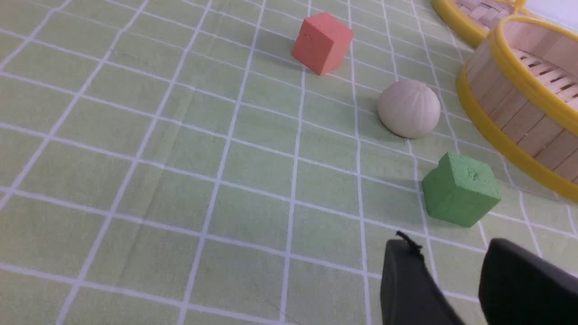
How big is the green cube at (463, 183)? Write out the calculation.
Physical size ≈ 4.6 cm
Opposite edges: (452, 222), (471, 158)
Size in the image = √((471 - 452)² + (222 - 158)²) = 67 px
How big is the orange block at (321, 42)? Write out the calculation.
Physical size ≈ 4.7 cm
Opposite edges: (305, 65), (338, 20)
Size in the image = √((338 - 305)² + (65 - 20)²) = 56 px
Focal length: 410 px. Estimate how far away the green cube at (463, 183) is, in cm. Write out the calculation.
Distance from the camera = focal length × physical size / size in the image = 410 × 4.6 / 67 = 28.1 cm
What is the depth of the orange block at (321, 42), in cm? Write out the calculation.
Distance from the camera = focal length × physical size / size in the image = 410 × 4.7 / 56 = 34.4 cm
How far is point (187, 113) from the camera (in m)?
0.274
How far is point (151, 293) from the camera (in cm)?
19.1
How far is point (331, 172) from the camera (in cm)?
28.2
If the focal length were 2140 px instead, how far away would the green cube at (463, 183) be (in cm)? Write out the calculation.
Distance from the camera = focal length × physical size / size in the image = 2140 × 4.6 / 67 = 146.9 cm
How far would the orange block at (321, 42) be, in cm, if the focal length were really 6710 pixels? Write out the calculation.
Distance from the camera = focal length × physical size / size in the image = 6710 × 4.7 / 56 = 563.2 cm
